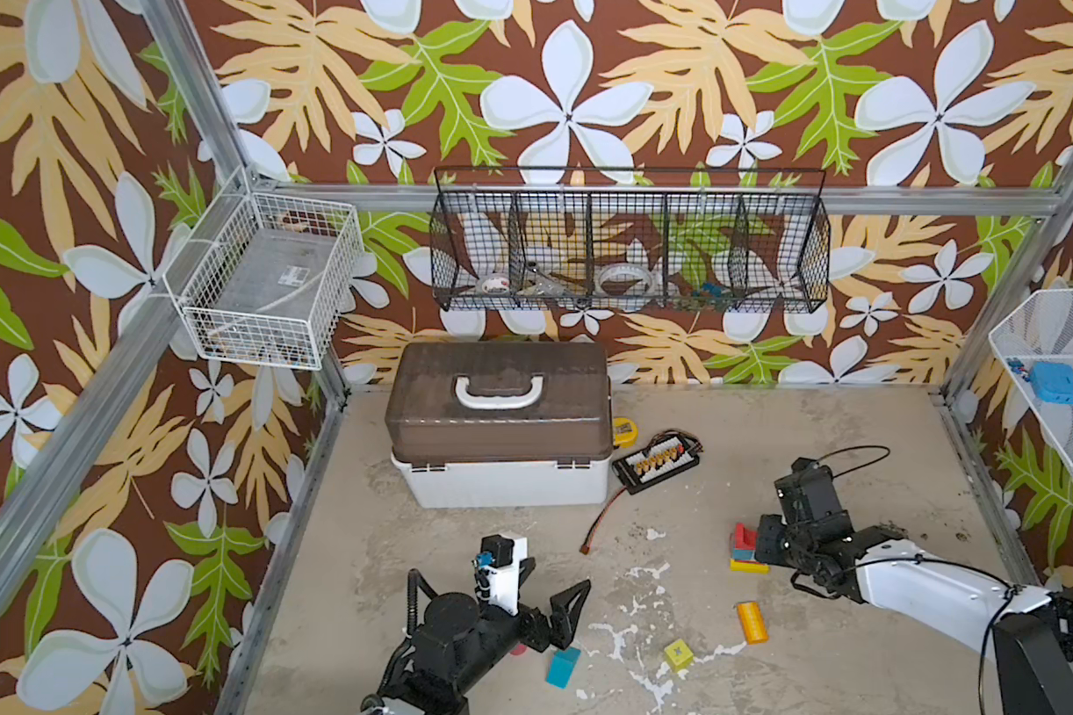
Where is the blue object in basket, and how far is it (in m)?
(1056, 382), 0.876 m
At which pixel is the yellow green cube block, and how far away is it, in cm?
(678, 653), 87.6 cm
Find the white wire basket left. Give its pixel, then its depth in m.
(266, 278), 0.873 m
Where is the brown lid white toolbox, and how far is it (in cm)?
(506, 426), 89.1 cm
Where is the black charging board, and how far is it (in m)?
(670, 452), 1.110 m
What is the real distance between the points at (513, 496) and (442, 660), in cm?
41.1
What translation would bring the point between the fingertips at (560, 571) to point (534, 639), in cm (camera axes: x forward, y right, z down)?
-8.0, -2.5, 6.6
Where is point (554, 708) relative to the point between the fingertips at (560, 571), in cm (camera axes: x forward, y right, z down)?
2.3, -1.0, 18.8
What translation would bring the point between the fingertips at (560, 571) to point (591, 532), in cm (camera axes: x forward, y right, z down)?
18.5, 3.4, -2.8
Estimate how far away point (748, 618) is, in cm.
92.8
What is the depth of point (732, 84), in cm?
83.9
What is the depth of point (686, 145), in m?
0.90
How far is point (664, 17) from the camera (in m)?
0.78
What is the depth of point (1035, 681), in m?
0.46
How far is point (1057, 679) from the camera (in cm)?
46.0
